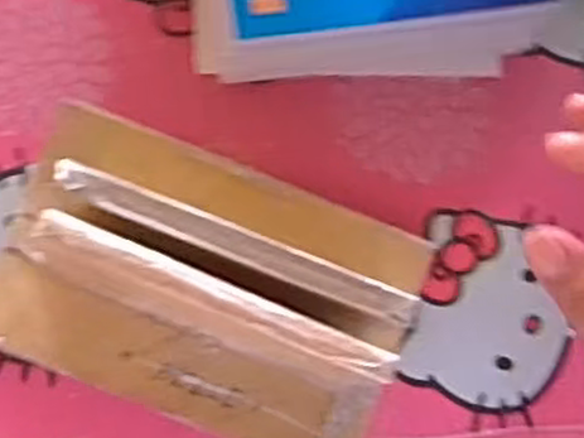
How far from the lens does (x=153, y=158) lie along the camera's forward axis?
0.368m

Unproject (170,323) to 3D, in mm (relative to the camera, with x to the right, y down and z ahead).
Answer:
(-48, 41, 358)

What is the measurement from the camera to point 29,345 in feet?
1.139

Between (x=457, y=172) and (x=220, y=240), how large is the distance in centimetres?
14.1

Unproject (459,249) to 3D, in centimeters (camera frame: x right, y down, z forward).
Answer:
(6.8, 1.3, 39.8)

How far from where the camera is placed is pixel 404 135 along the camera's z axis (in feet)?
1.331

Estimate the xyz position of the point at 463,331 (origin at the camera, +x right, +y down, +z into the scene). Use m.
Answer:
(0.070, 0.047, 0.394)

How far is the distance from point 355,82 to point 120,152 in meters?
0.107

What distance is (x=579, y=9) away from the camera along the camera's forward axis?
43.0cm

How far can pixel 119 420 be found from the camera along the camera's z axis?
35.9 cm

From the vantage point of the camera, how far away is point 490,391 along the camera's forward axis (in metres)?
0.392

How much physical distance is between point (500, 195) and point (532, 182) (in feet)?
0.050

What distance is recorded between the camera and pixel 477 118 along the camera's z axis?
0.415 metres

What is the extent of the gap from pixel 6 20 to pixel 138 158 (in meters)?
0.083

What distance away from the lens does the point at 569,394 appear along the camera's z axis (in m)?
0.392

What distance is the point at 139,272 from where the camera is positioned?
296 mm
